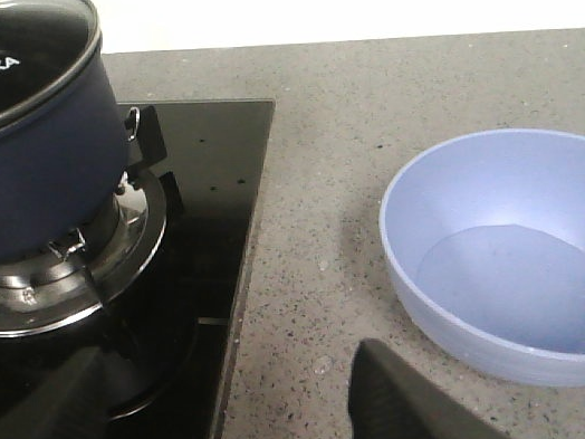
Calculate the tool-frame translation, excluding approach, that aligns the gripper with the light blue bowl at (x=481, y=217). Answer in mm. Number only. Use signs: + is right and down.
[159, 40]

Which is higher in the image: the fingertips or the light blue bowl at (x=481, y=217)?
the light blue bowl at (x=481, y=217)

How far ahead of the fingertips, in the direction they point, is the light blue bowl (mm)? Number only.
226

